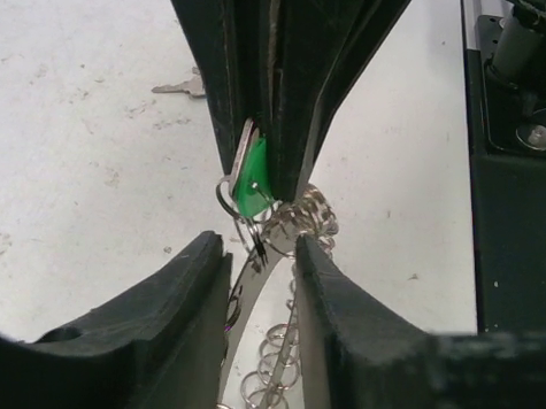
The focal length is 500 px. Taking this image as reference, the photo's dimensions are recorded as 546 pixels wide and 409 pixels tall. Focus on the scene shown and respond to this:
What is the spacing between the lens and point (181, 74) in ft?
1.426

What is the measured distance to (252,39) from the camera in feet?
0.356

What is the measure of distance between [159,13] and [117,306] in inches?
18.48

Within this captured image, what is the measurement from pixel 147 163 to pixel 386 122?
192 mm

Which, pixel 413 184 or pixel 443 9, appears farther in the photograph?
pixel 443 9

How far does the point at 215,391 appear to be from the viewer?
125mm

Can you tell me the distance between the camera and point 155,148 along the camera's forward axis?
0.377m

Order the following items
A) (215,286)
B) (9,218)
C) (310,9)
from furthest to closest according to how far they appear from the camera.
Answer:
(9,218) → (215,286) → (310,9)

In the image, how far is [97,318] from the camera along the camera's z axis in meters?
0.084

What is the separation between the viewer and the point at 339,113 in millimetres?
407

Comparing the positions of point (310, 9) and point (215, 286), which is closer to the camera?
point (310, 9)

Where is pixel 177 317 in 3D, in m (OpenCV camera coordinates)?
(-0.016, 0.019, 0.085)

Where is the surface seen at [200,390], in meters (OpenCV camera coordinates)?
(-0.015, 0.039, 0.105)

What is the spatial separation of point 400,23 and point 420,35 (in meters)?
0.025

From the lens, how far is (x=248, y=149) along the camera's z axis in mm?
122

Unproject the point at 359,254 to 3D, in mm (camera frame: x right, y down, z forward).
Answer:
(56, 32, 322)

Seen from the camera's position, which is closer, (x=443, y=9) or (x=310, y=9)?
(x=310, y=9)

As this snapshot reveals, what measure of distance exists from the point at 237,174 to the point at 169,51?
0.374 meters

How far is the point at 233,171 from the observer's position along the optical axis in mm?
121

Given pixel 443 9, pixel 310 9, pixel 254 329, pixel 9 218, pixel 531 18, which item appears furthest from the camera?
pixel 443 9

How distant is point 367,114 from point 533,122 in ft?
0.438

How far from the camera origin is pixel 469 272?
1.034 ft

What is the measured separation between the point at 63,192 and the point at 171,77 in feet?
0.476
